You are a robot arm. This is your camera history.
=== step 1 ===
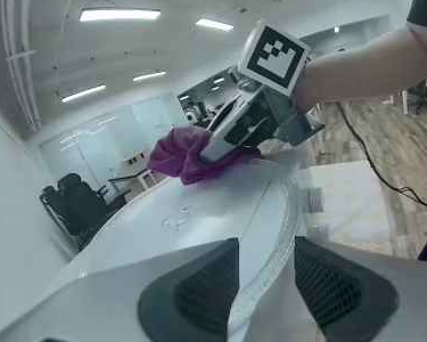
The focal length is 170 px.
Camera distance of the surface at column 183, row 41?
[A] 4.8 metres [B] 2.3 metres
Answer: A
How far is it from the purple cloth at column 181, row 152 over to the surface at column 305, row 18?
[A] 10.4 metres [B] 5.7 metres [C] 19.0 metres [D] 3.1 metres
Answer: B
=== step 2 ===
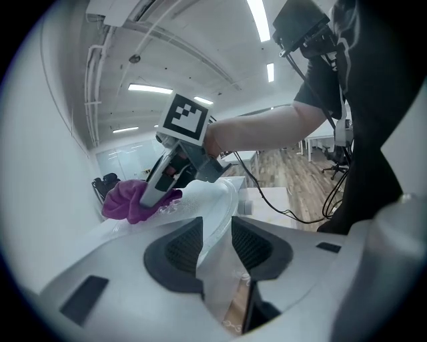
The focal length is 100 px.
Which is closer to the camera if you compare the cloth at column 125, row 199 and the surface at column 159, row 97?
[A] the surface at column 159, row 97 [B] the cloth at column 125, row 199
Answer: B
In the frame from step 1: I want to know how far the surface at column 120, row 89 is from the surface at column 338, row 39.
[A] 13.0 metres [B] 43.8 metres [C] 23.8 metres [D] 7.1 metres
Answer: D
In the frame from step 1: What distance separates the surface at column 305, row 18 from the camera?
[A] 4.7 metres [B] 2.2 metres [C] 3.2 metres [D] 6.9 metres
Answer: C
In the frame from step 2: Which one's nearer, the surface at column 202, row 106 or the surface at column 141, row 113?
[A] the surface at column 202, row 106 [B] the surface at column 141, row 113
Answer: A
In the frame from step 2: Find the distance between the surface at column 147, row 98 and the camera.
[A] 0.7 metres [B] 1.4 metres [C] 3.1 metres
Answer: C
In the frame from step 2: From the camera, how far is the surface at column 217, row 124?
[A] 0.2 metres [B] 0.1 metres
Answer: A
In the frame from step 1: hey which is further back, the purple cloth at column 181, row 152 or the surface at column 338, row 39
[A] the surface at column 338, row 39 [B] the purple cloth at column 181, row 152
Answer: A
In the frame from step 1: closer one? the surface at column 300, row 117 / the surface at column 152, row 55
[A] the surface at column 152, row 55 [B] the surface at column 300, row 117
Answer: B
